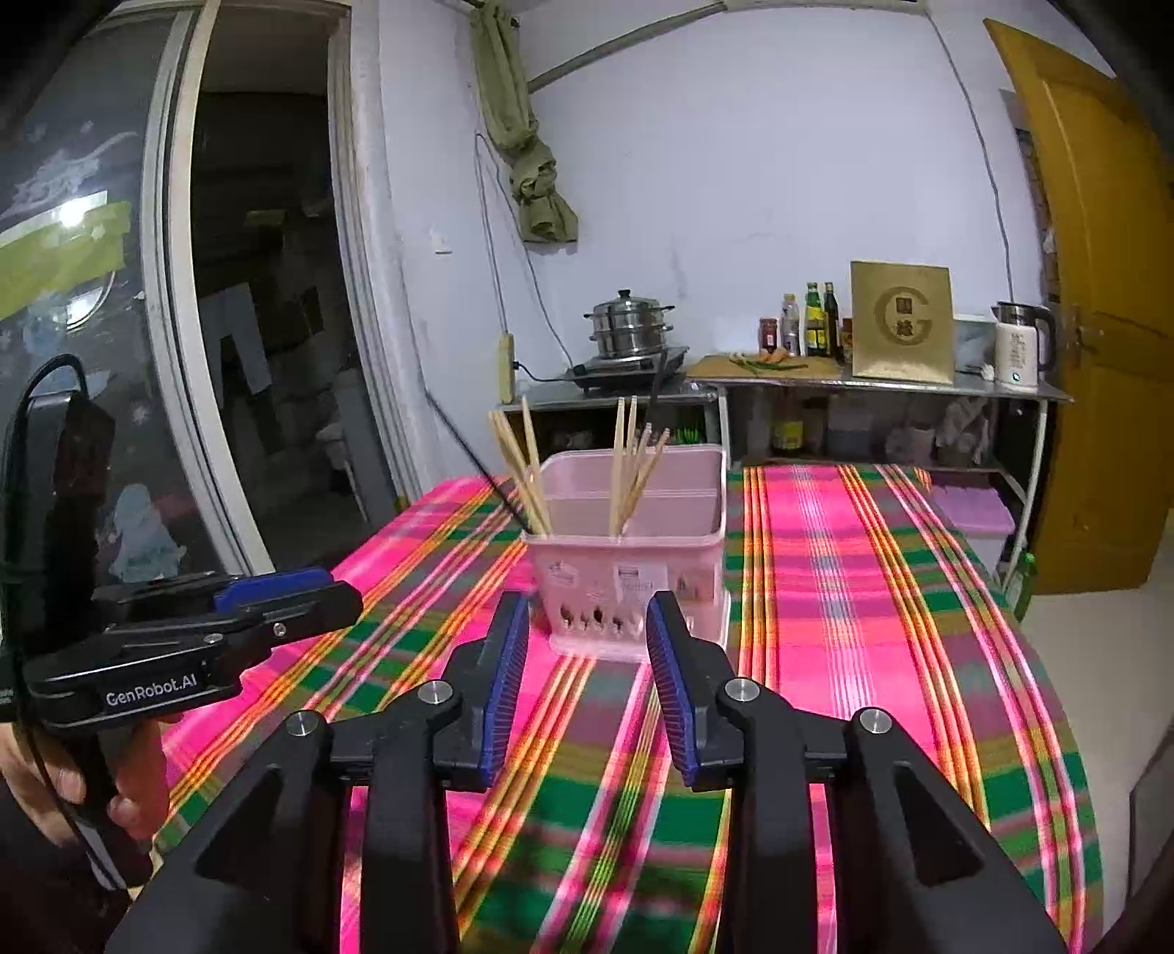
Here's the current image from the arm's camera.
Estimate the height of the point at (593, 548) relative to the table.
10.1 centimetres
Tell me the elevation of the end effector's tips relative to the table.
17.3 centimetres
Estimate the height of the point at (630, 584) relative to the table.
7.1 centimetres
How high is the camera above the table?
25.7 centimetres
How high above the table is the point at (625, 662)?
0.0 centimetres
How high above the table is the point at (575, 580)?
7.2 centimetres
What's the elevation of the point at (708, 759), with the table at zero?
18.6 centimetres
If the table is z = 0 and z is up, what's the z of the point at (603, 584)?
7.0 centimetres
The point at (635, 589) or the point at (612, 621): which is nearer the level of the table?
the point at (612, 621)
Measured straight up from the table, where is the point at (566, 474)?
12.3 centimetres
